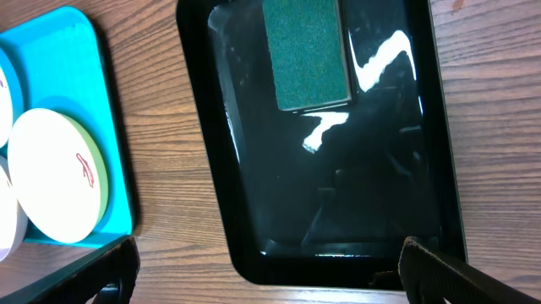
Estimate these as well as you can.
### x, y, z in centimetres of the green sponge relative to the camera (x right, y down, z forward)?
2.5, -9.8, 20.6

